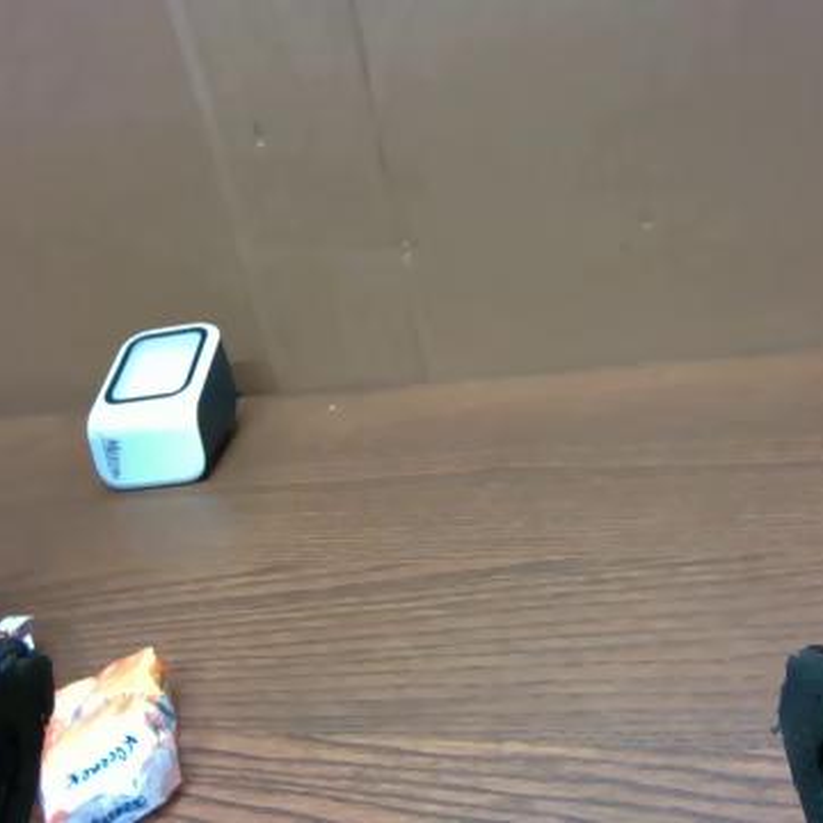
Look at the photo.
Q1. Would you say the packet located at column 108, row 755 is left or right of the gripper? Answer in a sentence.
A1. To grasp the packet located at column 108, row 755, the jaws have to slide left.

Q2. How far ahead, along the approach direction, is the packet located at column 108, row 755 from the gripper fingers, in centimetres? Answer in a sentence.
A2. Ignoring sideways offset, the packet located at column 108, row 755 is ahead of the fingertips along the gripper's axis by 13.9 cm.

